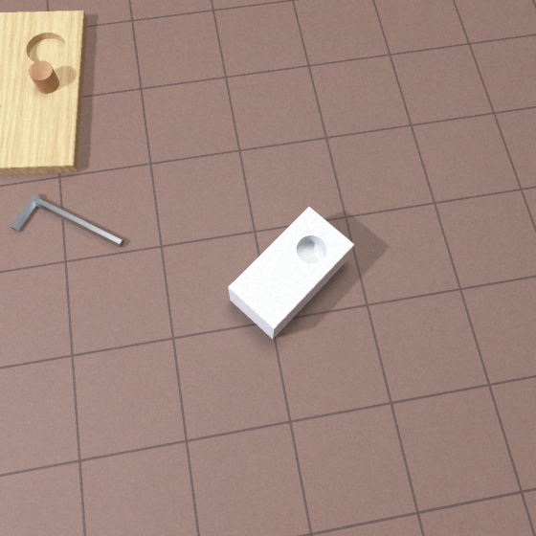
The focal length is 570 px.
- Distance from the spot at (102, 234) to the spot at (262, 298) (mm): 111
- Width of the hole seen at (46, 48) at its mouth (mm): 27
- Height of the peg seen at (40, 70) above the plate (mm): 14
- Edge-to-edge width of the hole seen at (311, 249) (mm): 18
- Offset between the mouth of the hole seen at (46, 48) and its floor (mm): 6
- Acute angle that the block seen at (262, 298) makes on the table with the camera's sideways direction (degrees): 47
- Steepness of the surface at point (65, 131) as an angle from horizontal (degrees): 0
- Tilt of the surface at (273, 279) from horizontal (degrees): 0
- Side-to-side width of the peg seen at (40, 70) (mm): 15
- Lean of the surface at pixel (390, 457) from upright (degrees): 90
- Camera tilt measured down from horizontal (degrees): 71
